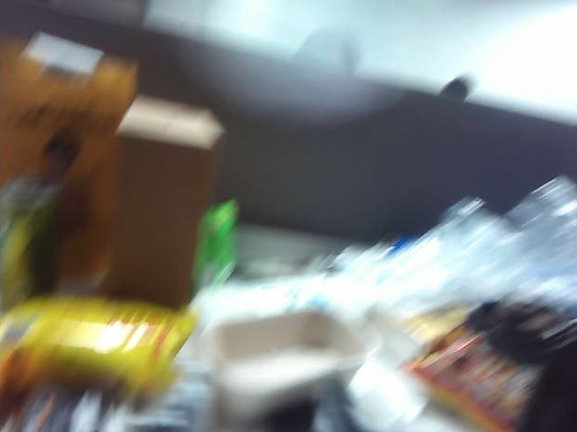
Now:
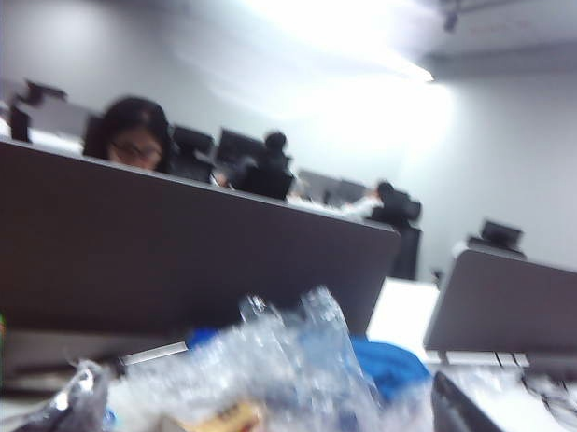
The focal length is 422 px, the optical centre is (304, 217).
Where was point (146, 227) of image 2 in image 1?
[348, 132]
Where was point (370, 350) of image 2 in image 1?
out of view
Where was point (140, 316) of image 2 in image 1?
[342, 225]
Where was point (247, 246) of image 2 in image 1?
[451, 155]
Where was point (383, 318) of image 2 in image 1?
out of view
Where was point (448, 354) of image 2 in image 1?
out of view
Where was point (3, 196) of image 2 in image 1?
[229, 102]
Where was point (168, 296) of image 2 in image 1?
[368, 206]
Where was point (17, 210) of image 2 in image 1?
[240, 115]
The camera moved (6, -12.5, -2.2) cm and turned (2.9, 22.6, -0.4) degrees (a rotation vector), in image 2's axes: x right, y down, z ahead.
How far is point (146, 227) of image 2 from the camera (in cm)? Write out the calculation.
Match in image 1: (348, 132)
Lens distortion: small
Corrected for the turn = (348, 132) rotated by (-2.9, -22.6, 0.4) degrees = (179, 151)
Disparity in y = 151 - 227 = -76 px
Pixels from centre = 151 - 217 = -66 px
Depth = (focal length * move down - pixels from centre * move ahead) / disparity = (422 * (-12.5) - (-66) * (-2.2)) / (-76) = (-5275 - 145.2) / (-76) = -5420.2 / (-76) = 71.3 cm
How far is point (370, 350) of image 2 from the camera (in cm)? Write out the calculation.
Match in image 1: out of view, so can't triangulate
Depth by eye: about 87.5 cm
